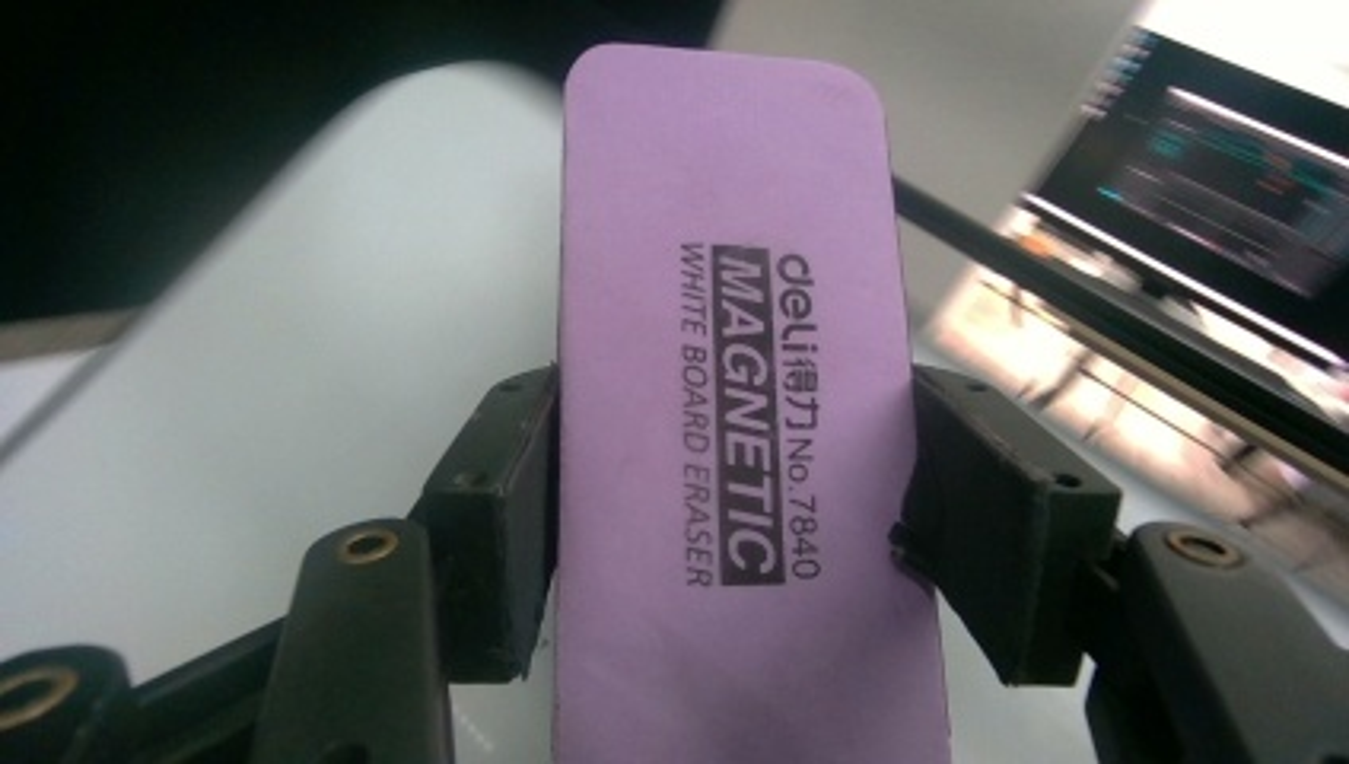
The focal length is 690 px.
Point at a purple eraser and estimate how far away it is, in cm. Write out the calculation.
Position in the image: (752, 650)
Edges: (564, 404), (911, 404)
Apparent size = 911 - 564 = 347 px
Actual size ≈ 4.7 cm
Distance = focal length * actual size / apparent size = 690 * 4.7 / 347 = 9.3 cm
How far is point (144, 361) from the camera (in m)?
0.169
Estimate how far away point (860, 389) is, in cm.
9.5
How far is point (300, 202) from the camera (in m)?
0.177
